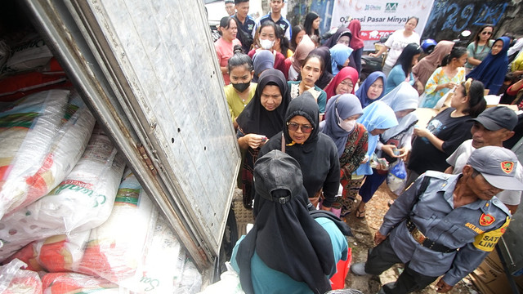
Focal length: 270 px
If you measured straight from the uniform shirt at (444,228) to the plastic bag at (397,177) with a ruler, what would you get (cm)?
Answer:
The vector from the uniform shirt at (444,228) to the plastic bag at (397,177) has a length of 75.1 cm.
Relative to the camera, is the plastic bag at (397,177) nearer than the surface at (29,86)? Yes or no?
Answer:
No.
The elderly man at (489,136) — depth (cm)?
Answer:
The distance between the lens and the elderly man at (489,136) is 170.8 cm.
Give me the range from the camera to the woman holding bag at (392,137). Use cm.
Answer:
The range from the camera to the woman holding bag at (392,137) is 226.7 cm.
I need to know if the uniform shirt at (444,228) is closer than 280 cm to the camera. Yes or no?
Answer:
Yes.
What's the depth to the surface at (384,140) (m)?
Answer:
Along the camera's viewing axis, the surface at (384,140) is 2.265 m out.
